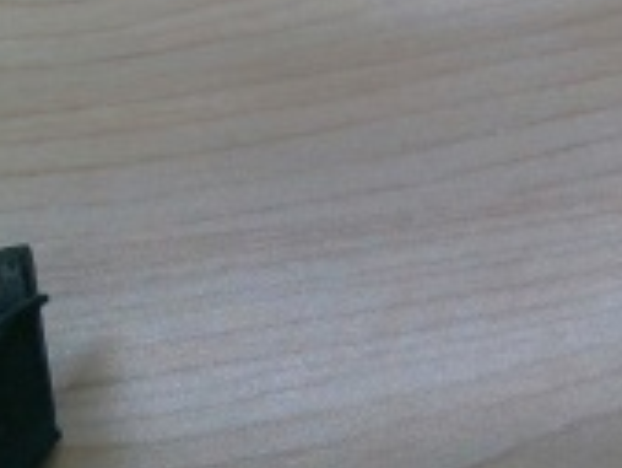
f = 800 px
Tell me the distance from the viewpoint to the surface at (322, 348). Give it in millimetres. 127
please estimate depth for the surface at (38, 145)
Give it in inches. 5.6
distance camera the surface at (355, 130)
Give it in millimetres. 141
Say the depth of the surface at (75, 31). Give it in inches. 6.0
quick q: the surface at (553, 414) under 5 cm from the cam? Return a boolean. False
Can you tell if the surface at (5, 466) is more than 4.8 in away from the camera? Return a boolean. False
